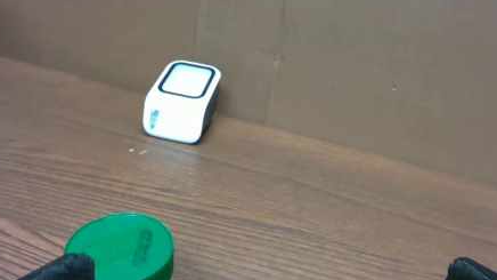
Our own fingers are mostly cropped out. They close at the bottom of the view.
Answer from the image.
Lateral offset, tool tip to the jar? Answer in a sentence. Answer: The TCP must translate sideways to align with the jar, by 9.5 cm left.
Along the approach axis only, how far from the fingertips to the jar? Answer in a sentence. Answer: The approach-axis offset between the TCP and the jar is 11.9 cm.
